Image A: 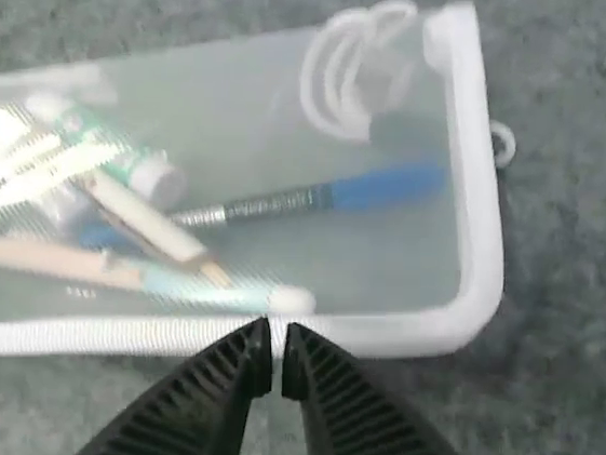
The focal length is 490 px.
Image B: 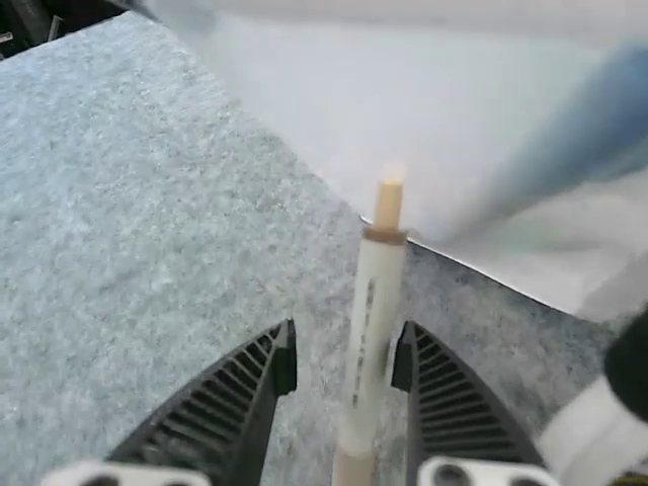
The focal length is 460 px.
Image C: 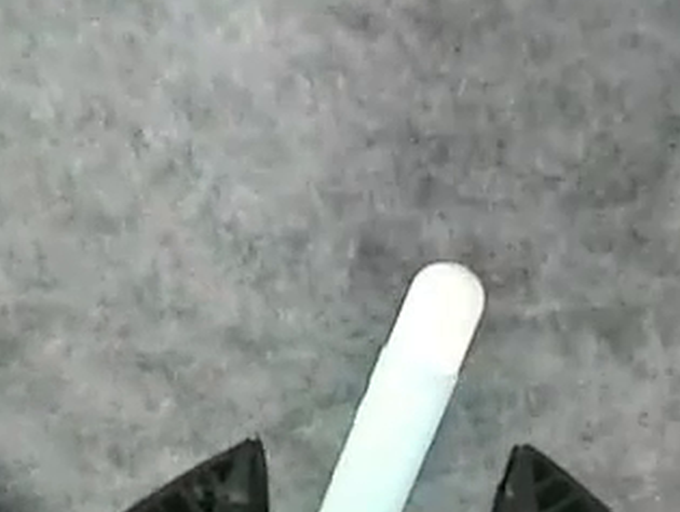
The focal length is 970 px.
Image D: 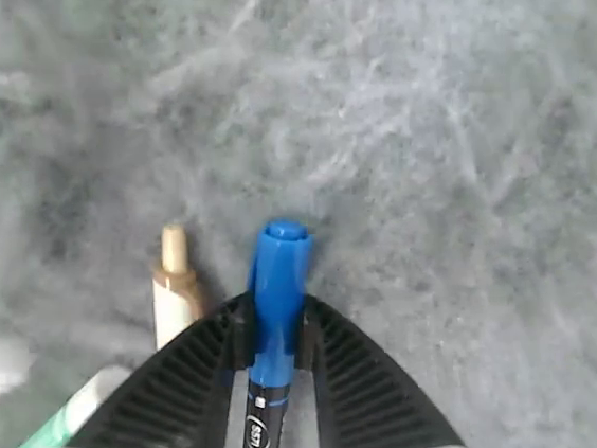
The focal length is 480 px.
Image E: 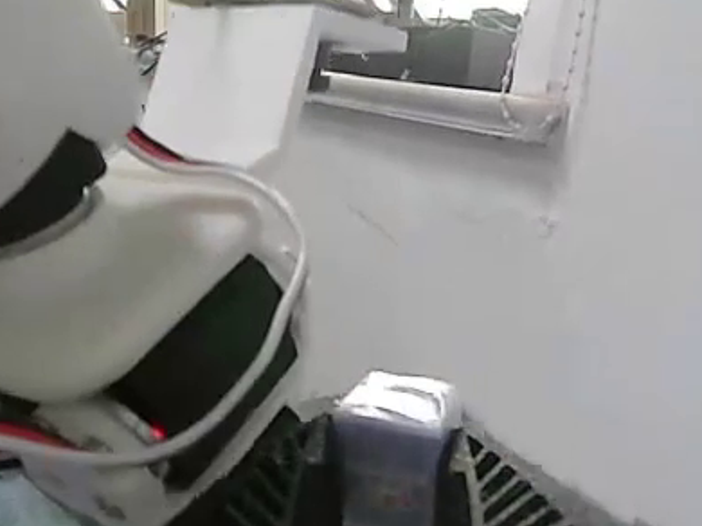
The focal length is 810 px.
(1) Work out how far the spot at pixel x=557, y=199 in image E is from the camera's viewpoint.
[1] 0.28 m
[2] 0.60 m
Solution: 2
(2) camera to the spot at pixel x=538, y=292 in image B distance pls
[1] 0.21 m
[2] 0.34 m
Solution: 1
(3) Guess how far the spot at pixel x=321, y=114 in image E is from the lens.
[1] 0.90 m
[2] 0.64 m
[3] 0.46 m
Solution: 1
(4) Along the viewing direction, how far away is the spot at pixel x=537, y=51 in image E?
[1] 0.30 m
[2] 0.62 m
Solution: 2
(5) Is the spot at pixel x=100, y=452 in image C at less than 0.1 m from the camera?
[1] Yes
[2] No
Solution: 2
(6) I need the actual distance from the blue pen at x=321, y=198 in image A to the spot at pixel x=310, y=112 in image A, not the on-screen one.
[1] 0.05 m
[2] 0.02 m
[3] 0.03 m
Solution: 1
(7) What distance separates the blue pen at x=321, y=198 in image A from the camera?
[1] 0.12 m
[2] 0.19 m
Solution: 2
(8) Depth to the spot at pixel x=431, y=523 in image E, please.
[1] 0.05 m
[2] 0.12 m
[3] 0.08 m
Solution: 2
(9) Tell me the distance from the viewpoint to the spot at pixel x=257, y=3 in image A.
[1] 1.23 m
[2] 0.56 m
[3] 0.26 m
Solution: 3
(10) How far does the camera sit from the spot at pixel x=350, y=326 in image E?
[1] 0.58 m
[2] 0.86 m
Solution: 2
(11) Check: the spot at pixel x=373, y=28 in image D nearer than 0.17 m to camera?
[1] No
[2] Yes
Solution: 2
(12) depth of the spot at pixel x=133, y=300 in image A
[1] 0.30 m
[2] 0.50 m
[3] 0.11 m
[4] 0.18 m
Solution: 4
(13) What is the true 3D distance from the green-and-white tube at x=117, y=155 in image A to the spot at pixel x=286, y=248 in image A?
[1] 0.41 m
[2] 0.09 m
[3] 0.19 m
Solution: 2
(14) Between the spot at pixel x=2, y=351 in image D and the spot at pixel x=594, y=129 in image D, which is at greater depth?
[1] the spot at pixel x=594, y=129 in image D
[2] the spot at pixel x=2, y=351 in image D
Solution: 2
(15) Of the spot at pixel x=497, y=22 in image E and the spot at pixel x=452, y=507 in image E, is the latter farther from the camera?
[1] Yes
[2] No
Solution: 2
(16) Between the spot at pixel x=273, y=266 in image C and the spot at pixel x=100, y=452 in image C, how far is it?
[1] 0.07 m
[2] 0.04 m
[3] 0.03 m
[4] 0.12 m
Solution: 2
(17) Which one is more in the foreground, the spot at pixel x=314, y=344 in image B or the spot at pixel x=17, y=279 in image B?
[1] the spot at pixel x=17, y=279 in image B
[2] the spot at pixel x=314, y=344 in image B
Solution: 2
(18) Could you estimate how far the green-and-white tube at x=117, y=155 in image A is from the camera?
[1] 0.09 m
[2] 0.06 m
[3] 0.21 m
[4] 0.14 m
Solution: 3
